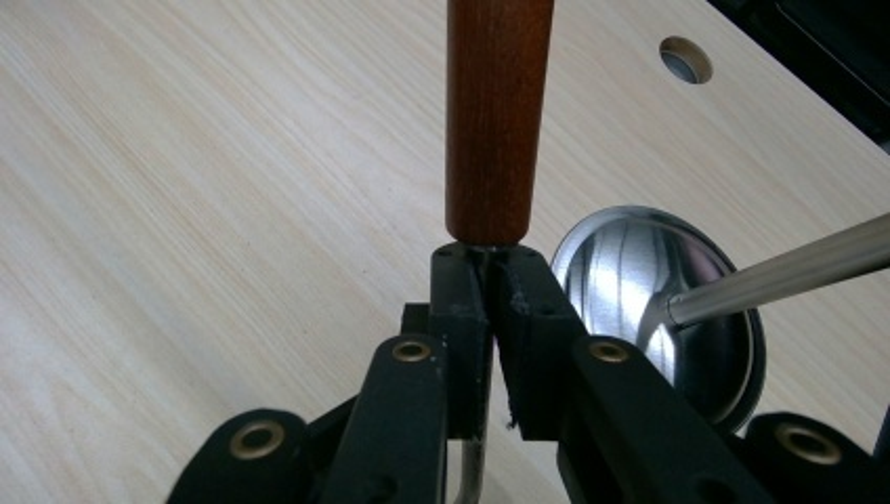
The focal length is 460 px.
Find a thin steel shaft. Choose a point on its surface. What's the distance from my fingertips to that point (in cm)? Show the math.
Where the fingertips would meet: pixel (480, 278), depth ~ 11.2 cm
Thin steel shaft: pixel (851, 253), depth ~ 16.8 cm
Forward = object depth - fingertip depth = 16.8 - 11.2 = 5.6 cm
Right of the fingertips ~ 14.2 cm
Down from the fingertips ~ -0.6 cm
Total distance = sqrt(forward**2 + right**2 + down**2) = sqrt(5.6**2 + 14.2**2 + (-0.6)**2) = 15.3 cm
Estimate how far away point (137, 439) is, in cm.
19.4
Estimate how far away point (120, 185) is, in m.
0.230
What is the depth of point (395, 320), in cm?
23.9
